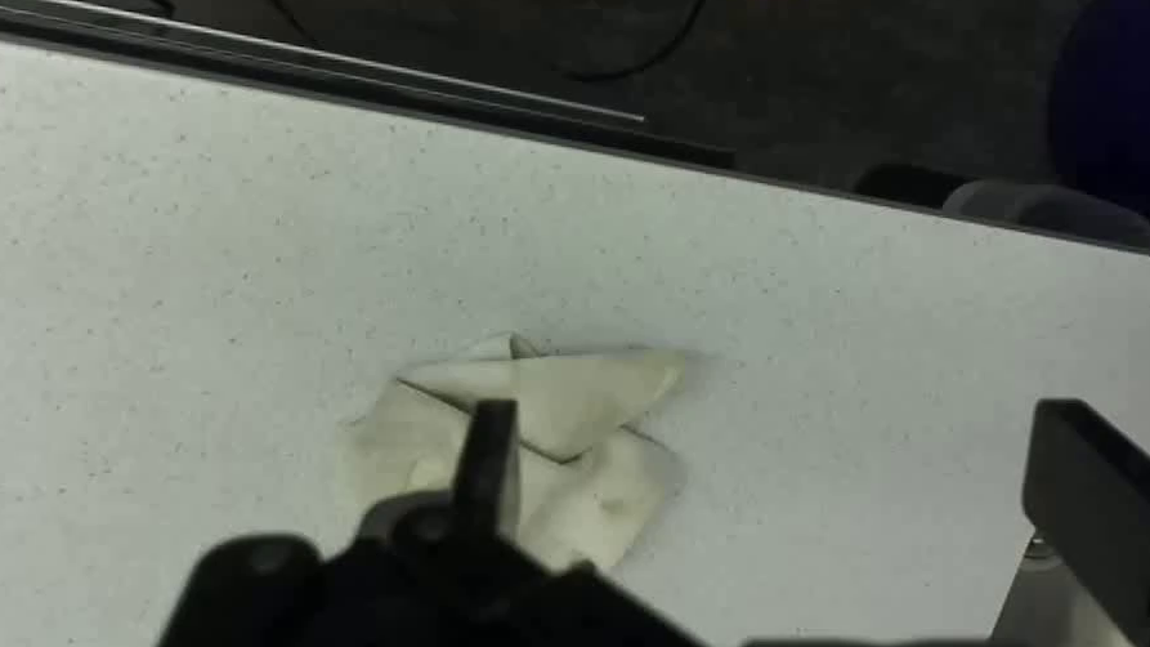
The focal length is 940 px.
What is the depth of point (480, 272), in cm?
44.8
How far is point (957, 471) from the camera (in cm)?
56.3
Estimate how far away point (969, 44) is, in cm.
144.8
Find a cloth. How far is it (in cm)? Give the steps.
Position in the image: (596, 473)
Opposite edges: (345, 433), (671, 465)
Size in the image = √((671 − 345)² + (465 − 433)²) = 328 px
Actual size ≈ 16.9 cm
Distance = focal length × actual size ÷ size in the image = 940 × 16.9 ÷ 328 = 48.4 cm
